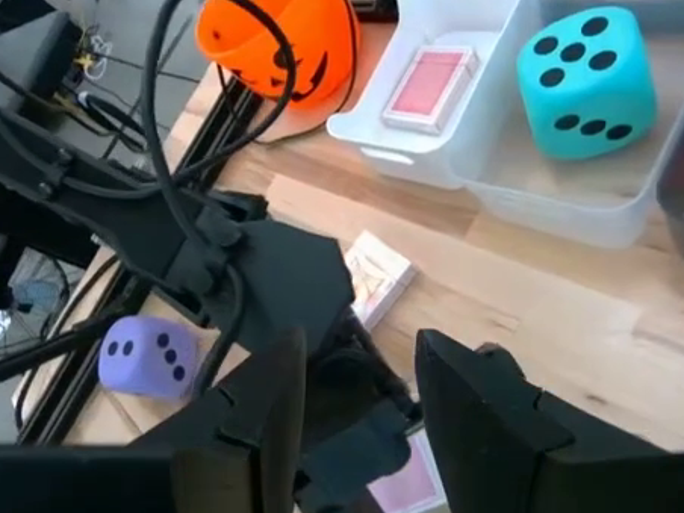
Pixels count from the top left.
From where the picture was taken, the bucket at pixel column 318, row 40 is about 53.8 centimetres away.
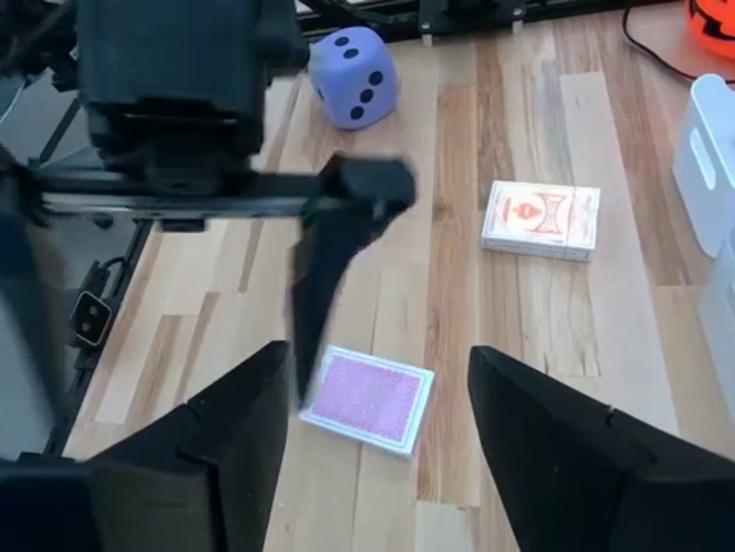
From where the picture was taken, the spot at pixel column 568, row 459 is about 7.1 centimetres away.
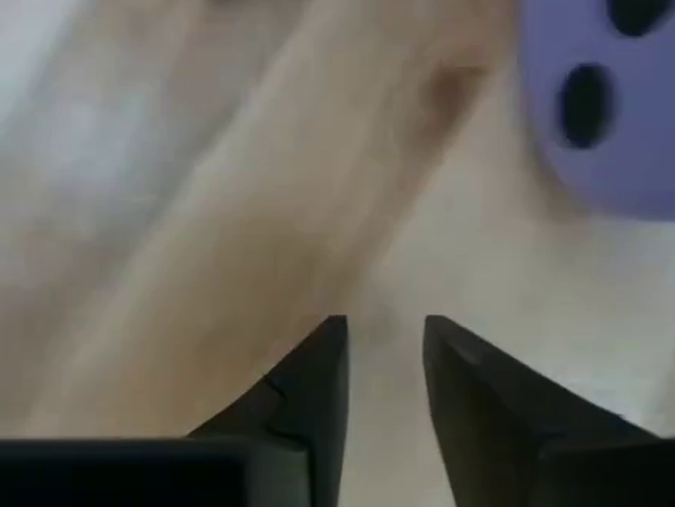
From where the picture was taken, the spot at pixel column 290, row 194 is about 10.8 centimetres away.
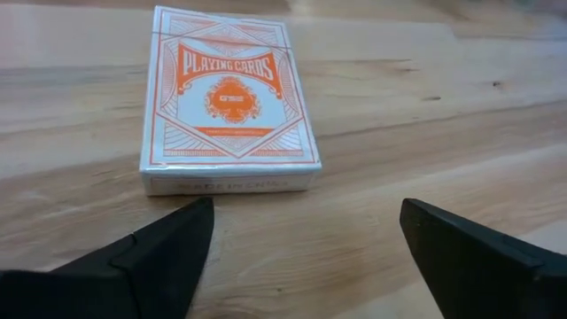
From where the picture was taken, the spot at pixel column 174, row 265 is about 7.6 centimetres away.
